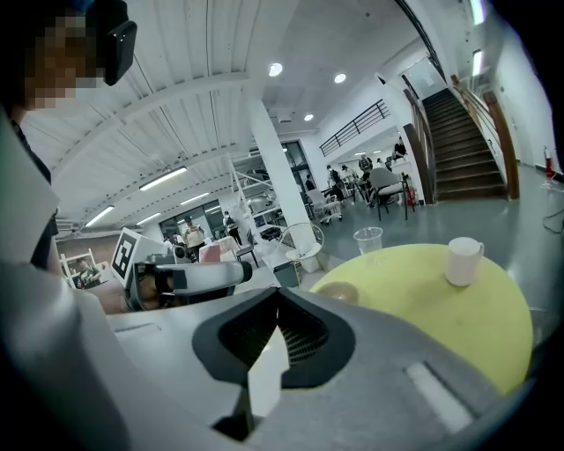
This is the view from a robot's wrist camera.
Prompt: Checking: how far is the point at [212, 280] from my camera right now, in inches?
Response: Looks like 4.6 in.

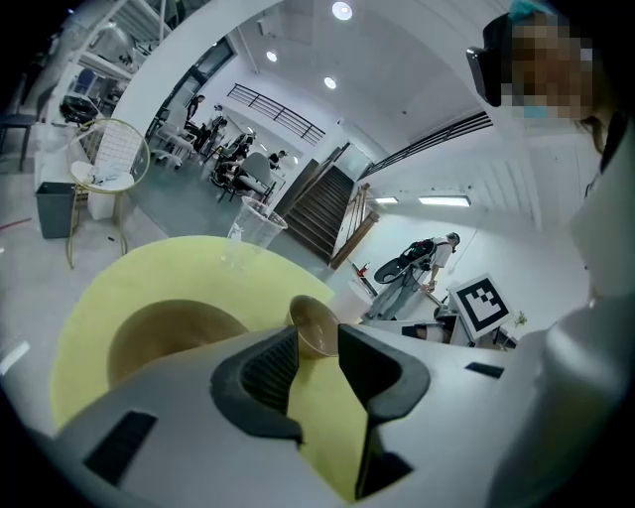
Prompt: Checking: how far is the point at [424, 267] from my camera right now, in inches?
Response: Looks like 60.3 in.

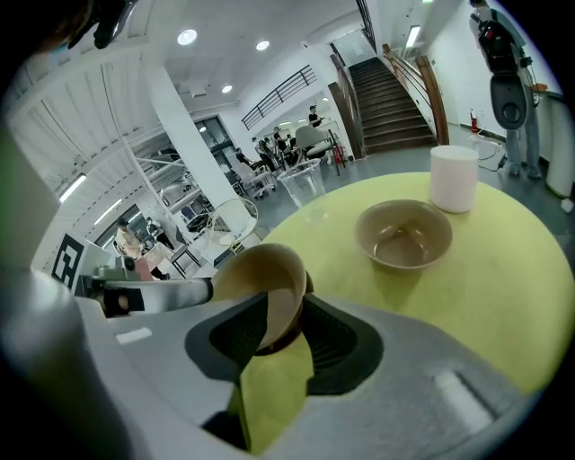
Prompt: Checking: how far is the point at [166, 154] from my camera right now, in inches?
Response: Looks like 44.0 in.

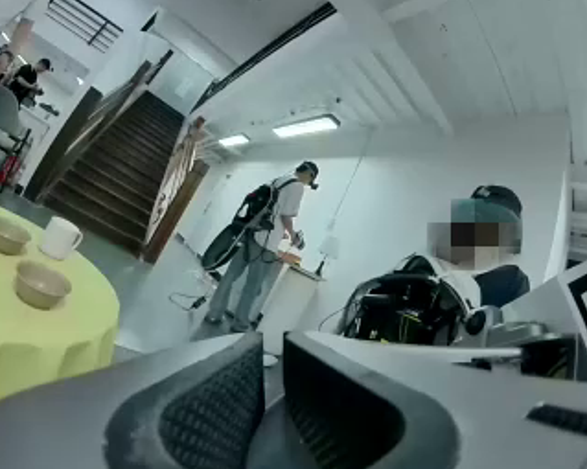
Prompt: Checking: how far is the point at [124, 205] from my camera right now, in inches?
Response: Looks like 117.1 in.

